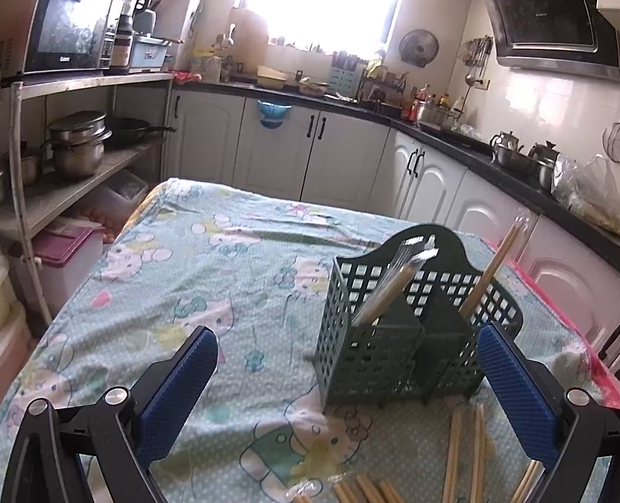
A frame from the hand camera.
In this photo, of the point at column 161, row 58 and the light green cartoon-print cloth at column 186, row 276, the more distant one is the point at column 161, row 58.
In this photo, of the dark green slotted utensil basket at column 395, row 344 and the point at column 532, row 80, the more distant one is the point at column 532, row 80.
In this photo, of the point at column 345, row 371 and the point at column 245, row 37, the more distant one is the point at column 245, row 37.
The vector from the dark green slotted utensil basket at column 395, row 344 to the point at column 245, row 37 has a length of 2.25m.
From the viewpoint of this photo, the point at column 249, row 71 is 1.90m away.
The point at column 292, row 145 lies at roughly 1.71m from the camera.
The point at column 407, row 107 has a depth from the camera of 1.96m.
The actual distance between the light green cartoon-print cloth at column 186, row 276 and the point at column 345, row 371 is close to 0.24m.
